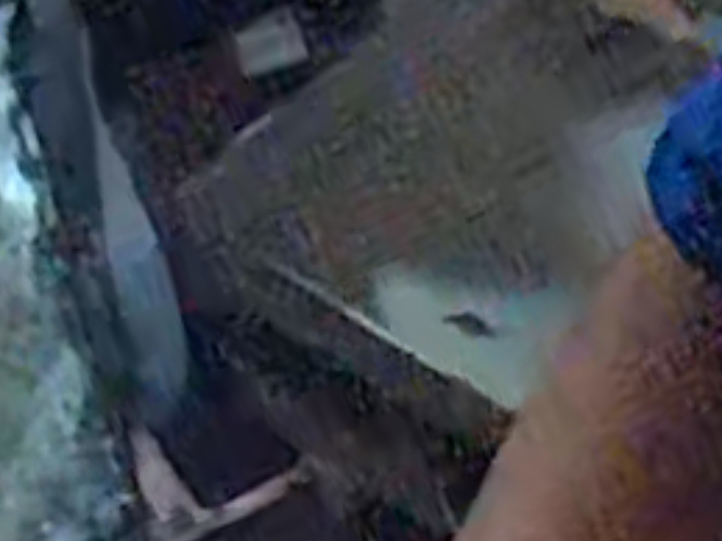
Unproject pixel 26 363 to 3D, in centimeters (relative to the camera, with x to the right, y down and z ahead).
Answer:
(-11.3, 3.2, 57.3)

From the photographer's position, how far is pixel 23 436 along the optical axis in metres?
0.550

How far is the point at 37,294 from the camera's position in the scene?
1.953 feet

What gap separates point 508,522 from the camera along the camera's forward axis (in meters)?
0.428

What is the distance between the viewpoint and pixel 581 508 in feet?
1.383

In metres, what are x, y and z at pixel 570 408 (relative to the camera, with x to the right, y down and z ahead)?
(0.054, 0.036, 0.434)

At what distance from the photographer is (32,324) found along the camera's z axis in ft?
1.914

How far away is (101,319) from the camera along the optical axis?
591 millimetres

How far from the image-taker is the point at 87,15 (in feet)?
2.330

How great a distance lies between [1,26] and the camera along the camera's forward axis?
2.268ft

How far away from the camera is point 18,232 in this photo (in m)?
0.613
